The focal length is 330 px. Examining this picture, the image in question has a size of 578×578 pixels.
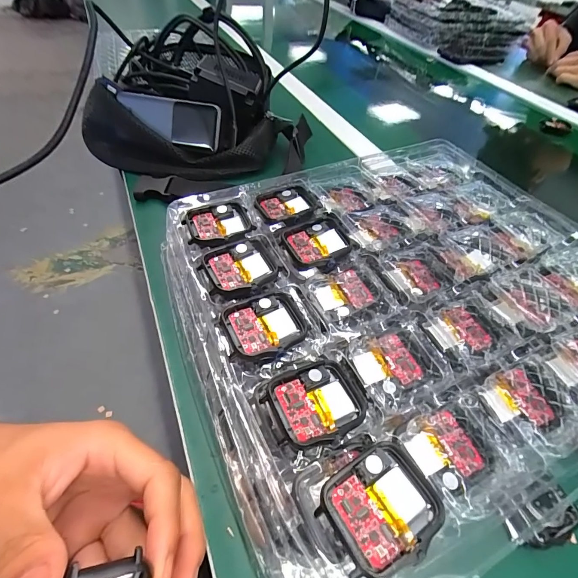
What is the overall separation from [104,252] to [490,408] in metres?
1.396

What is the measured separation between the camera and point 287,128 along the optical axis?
437 millimetres

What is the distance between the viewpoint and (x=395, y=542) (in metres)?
0.128

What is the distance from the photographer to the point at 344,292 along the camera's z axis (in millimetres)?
224

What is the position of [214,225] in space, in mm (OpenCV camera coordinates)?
(-54, -46, 245)

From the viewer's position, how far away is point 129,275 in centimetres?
118.3

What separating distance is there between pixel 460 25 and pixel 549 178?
514 millimetres

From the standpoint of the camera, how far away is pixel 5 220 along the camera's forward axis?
4.315 feet

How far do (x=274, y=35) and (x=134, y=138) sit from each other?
6.232ft

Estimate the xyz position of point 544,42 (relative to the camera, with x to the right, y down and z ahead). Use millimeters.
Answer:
(599, -577, 783)

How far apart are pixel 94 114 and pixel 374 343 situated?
430 mm

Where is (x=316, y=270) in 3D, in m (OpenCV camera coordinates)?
(0.018, -0.012, 0.222)

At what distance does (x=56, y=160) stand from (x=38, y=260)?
533 mm

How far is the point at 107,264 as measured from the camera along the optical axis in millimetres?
1251

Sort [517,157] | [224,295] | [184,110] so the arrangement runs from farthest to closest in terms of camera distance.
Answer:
[517,157] → [184,110] → [224,295]

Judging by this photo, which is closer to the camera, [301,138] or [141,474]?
[141,474]

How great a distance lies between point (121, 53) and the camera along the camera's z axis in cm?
67.8

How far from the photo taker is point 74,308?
1.122 metres

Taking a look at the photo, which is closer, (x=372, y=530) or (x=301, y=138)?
(x=372, y=530)

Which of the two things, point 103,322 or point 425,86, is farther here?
point 103,322

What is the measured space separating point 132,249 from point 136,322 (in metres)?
0.352

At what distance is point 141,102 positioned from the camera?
39.4 cm

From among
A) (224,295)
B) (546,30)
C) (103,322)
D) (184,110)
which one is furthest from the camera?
(103,322)
